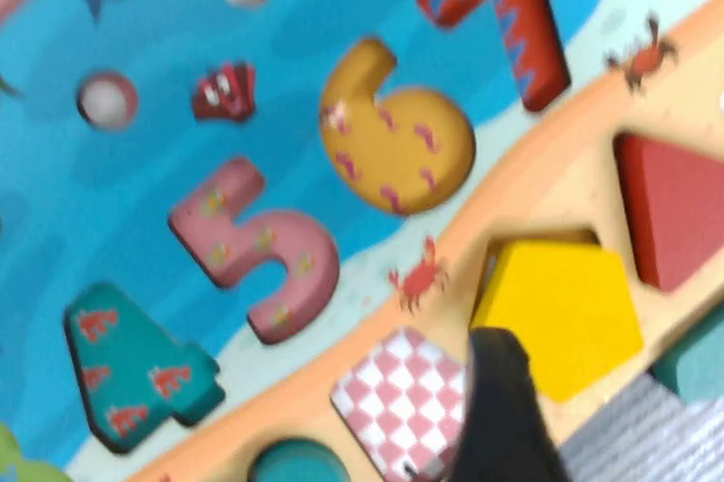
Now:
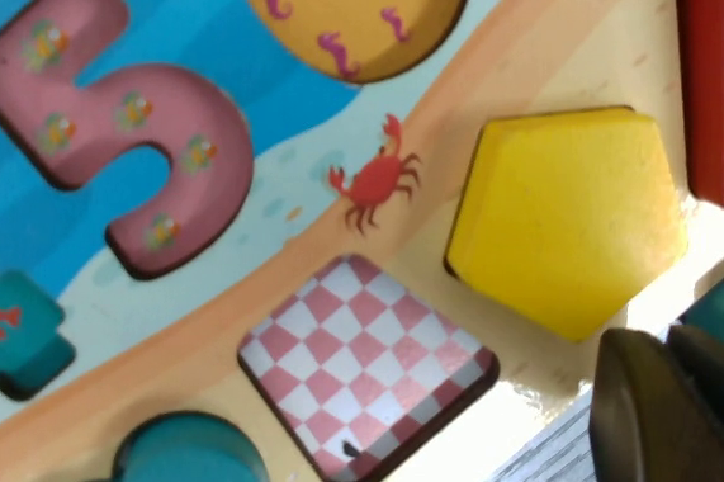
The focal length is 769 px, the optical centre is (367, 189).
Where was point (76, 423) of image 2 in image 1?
[226, 444]
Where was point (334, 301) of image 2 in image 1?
[394, 360]
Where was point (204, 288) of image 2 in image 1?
[308, 352]
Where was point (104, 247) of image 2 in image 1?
[246, 325]
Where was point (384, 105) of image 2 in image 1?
[423, 229]
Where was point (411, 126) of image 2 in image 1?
[441, 242]
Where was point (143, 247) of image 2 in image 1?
[269, 325]
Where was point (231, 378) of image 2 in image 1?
[325, 415]
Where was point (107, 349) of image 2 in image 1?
[246, 393]
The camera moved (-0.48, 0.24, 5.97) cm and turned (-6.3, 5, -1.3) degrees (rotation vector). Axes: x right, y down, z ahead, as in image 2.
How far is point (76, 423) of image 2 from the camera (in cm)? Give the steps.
Same point in image 1: (226, 444)
Lens distortion: small
Corrected for the turn = (226, 444) rotated by (6.3, -5, 1.3) degrees = (156, 353)
Parallax in x = 156 - 76 = 80 px
Pixels from centre = 156 - 367 = -211 px
Depth = (focal length · move right - pixels from centre · move ahead) / parallax = (769 · (-0.48) - (-211) · 5.97) / 80 = (-369.12 - (-1259.67)) / 80 = 890.55 / 80 = 11.1 cm
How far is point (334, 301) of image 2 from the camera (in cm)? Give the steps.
Same point in image 1: (394, 360)
Lens distortion: small
Corrected for the turn = (394, 360) rotated by (6.3, -5, 1.3) degrees = (324, 273)
Parallax in y = 273 - 301 = -28 px
Pixels from centre = 273 - 189 = 84 px
Depth = (focal length · move down - pixels from centre · move ahead) / parallax = (769 · 0.24 - 84 · 5.97) / (-28) = (184.56 - 501.48) / (-28) = -316.92 / (-28) = 11.3 cm
